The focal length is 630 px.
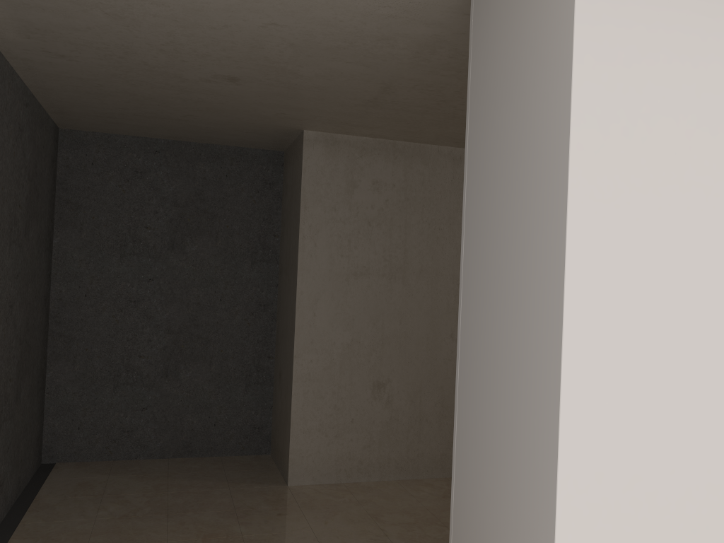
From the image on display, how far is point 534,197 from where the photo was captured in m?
1.73

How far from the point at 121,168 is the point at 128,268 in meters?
0.77

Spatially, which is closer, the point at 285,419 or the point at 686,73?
the point at 686,73

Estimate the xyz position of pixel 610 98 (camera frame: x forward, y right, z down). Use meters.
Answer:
(1.62, 0.64, -0.45)

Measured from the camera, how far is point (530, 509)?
168 centimetres

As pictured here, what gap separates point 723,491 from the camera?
1722mm

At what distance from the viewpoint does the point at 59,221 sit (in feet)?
15.4

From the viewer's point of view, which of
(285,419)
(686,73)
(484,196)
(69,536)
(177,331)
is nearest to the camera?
(686,73)

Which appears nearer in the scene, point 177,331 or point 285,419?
point 285,419

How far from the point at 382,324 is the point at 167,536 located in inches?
78.0

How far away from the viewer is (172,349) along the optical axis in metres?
4.92

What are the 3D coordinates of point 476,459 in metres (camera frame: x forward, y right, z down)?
(1.98, 0.36, 0.59)

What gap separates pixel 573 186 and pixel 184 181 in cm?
392

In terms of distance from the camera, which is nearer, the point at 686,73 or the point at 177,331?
the point at 686,73

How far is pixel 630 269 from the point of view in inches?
64.4

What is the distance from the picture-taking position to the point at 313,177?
14.6 feet

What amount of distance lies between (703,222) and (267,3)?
173cm

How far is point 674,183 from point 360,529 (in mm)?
2765

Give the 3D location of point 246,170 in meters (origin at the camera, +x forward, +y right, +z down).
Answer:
(5.09, -0.94, -0.82)

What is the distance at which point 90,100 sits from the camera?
3.89 meters

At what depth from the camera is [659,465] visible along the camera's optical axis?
1.66 m

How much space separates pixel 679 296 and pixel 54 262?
14.3ft

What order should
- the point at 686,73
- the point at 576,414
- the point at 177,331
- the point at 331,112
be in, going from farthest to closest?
1. the point at 177,331
2. the point at 331,112
3. the point at 686,73
4. the point at 576,414
